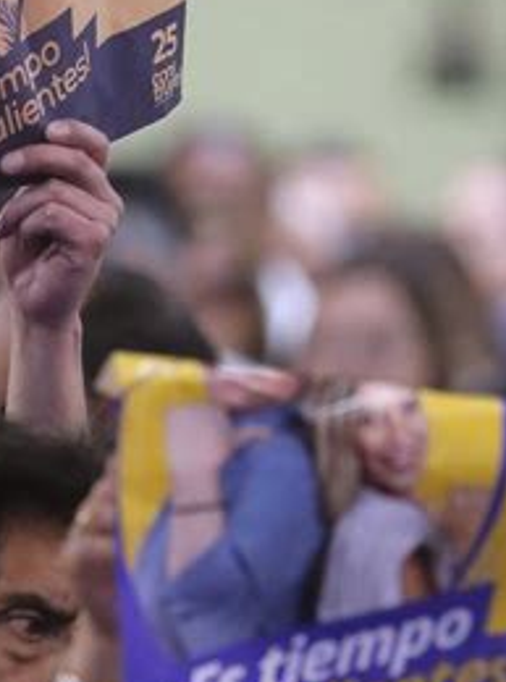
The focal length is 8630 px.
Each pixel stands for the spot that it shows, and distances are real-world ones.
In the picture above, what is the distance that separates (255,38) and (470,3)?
0.90m

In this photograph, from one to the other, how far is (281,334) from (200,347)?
12.9 metres

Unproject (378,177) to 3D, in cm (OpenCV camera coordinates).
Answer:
(50, -65, 3422)

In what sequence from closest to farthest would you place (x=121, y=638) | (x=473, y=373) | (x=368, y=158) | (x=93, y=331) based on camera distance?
(x=121, y=638), (x=93, y=331), (x=473, y=373), (x=368, y=158)

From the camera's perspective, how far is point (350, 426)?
6.92 m

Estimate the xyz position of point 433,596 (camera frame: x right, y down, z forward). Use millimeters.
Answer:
(147, 207, 6992)

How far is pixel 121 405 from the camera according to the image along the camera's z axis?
6.68 meters

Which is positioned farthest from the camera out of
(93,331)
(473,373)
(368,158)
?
(368,158)

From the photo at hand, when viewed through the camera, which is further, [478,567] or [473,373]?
[473,373]

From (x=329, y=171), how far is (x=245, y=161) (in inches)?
108

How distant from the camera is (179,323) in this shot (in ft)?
32.8

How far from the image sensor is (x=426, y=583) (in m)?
7.04

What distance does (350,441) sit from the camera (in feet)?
22.7

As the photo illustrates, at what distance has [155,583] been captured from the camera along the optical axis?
6.63 m

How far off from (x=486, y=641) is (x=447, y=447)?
162 mm

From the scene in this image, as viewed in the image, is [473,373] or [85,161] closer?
[85,161]

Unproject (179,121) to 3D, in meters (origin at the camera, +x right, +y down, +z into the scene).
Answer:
(-0.29, -0.86, 33.95)

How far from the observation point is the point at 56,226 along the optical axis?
762 cm

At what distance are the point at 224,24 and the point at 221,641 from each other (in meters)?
27.5

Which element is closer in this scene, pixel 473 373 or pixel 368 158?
pixel 473 373

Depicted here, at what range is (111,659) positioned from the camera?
6594 mm

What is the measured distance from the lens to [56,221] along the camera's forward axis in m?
7.60

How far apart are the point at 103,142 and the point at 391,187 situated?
27.0m
